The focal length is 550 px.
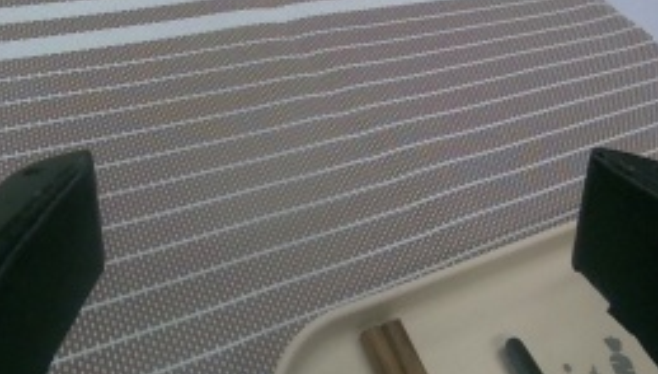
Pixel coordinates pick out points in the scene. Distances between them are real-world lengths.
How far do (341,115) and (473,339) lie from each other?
10.3cm

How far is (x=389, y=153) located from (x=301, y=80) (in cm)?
5.2

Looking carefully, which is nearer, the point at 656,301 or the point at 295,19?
the point at 656,301

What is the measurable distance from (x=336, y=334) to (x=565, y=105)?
18.0 centimetres

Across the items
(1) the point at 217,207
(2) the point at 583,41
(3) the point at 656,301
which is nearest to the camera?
(3) the point at 656,301

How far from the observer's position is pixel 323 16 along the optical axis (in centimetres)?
27.7

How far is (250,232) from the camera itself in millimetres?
195

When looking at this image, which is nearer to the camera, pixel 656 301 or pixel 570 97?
pixel 656 301

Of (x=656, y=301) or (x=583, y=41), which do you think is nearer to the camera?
(x=656, y=301)

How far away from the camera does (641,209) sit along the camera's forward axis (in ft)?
0.280

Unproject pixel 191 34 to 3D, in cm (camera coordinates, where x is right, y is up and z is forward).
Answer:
(-6.3, 7.0, 24.5)

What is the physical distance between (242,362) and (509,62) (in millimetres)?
210

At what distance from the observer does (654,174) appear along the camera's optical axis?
0.088 metres

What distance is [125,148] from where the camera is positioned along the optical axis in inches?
7.91

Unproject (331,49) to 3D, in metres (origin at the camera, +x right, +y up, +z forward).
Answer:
(0.001, 0.066, 0.263)

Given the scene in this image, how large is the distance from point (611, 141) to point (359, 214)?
0.143 m

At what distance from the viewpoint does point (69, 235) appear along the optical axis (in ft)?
0.267

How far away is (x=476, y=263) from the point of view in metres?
0.199

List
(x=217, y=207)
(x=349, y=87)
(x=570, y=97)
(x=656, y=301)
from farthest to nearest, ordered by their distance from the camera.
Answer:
(x=570, y=97), (x=349, y=87), (x=217, y=207), (x=656, y=301)

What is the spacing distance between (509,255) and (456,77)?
104 millimetres

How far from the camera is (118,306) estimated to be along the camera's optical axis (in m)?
0.168

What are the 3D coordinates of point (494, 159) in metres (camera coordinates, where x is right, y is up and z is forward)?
(0.072, 0.013, 0.248)

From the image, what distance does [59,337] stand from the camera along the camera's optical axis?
0.261 feet
